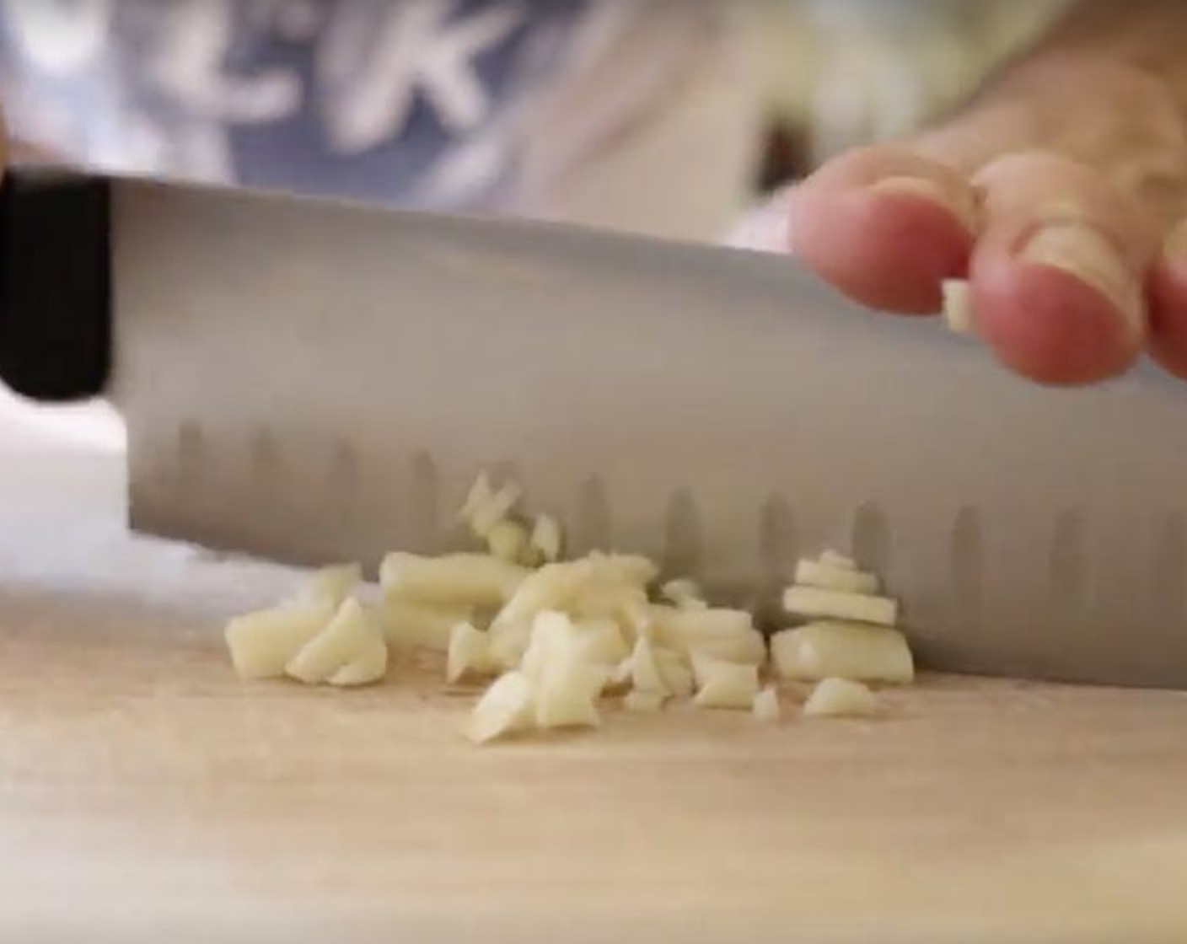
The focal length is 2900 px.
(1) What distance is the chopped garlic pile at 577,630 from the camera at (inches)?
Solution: Its depth is about 13.3in.
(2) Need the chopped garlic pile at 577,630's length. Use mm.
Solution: Approximately 80mm.
